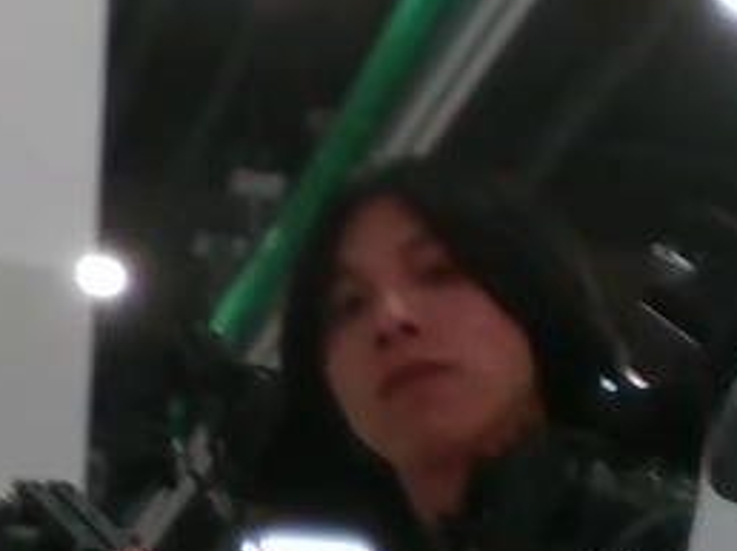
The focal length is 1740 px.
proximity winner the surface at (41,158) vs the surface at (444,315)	surface at (444,315)
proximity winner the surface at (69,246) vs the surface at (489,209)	surface at (489,209)
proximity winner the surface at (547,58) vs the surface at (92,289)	surface at (92,289)
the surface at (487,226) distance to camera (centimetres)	117
